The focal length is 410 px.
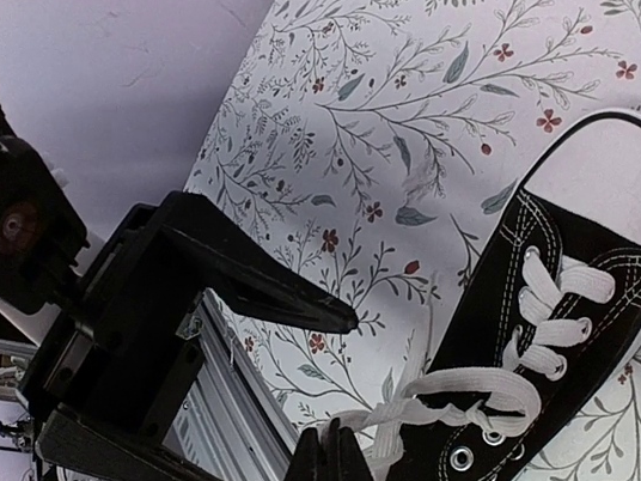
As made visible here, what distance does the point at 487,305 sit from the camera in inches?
6.79

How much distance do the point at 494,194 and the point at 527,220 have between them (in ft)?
0.190

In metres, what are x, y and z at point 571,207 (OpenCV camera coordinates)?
(0.099, -0.013, 0.139)

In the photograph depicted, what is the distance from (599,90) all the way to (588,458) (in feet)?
0.603

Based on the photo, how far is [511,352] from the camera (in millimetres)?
142

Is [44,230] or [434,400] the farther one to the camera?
[434,400]

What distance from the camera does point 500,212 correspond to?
208mm

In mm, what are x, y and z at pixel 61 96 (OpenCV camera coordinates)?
(-390, -215, 502)

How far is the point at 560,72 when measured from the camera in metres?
0.191

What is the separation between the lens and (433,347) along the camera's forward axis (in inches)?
8.68

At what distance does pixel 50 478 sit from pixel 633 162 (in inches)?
32.03

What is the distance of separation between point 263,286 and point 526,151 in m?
0.160

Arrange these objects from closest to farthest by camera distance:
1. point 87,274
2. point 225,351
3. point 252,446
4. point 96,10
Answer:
point 87,274
point 252,446
point 225,351
point 96,10

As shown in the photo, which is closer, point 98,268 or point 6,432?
point 98,268

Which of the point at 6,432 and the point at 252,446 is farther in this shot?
the point at 6,432

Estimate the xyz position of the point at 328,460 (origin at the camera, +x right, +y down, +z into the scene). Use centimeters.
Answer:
(0.2, 4.6, 7.7)

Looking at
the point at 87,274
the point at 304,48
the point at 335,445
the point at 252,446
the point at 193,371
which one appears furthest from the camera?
the point at 304,48

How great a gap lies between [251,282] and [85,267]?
78 millimetres

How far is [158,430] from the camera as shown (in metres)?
0.160

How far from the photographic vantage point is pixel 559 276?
0.449ft

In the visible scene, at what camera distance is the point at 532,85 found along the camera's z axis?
8.05 inches

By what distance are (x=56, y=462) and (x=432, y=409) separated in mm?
144

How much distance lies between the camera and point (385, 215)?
0.892ft
